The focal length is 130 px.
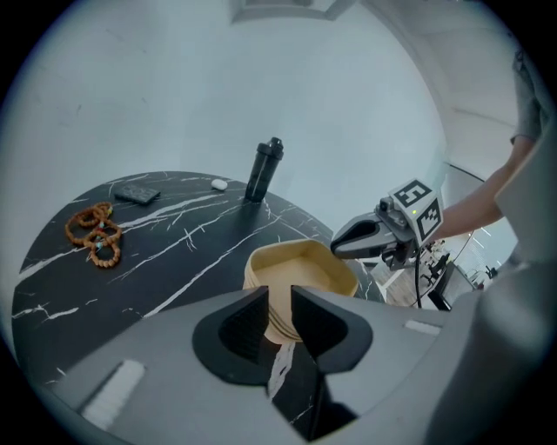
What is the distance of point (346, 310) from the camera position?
64mm

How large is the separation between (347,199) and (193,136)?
1.221 m

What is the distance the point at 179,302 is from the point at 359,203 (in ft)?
4.370

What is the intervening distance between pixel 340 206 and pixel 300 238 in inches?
34.83

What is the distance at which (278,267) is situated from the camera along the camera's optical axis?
0.210m

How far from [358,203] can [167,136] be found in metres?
1.431

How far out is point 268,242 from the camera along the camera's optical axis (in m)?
0.290

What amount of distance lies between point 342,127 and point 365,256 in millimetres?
925

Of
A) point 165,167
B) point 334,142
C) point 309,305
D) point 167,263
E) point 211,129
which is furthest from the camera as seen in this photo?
point 334,142

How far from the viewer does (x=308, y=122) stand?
2.255ft

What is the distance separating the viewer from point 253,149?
73.2 cm

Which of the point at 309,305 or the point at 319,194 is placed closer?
the point at 309,305

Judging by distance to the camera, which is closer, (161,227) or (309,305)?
(309,305)

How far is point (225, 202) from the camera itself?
1.206ft

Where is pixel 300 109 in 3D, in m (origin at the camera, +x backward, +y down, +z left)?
(-0.635, -0.679, -0.134)

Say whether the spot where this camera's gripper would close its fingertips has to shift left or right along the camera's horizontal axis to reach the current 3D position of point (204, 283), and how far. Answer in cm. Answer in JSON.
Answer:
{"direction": "left", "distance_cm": 10.8}

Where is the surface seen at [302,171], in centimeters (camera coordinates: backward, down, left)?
(-86.1, -35.0, -16.6)

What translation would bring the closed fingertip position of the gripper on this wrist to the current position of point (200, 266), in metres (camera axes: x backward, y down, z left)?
(-0.063, 0.012, 0.123)

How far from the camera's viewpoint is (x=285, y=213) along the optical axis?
1.562 ft

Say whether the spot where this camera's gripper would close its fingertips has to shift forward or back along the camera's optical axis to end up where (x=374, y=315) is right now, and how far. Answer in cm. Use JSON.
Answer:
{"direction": "back", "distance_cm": 5.9}

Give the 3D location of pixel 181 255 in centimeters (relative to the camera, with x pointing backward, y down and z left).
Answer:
(-17.0, 5.2, 14.8)

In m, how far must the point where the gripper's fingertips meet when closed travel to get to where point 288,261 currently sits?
0.118

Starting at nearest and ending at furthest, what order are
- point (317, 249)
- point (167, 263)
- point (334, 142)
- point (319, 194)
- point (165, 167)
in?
point (167, 263)
point (317, 249)
point (165, 167)
point (334, 142)
point (319, 194)

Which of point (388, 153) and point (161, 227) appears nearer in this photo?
point (161, 227)

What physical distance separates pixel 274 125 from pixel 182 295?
86.4cm

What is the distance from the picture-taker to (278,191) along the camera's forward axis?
917 millimetres

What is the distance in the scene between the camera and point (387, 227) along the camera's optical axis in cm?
18.5
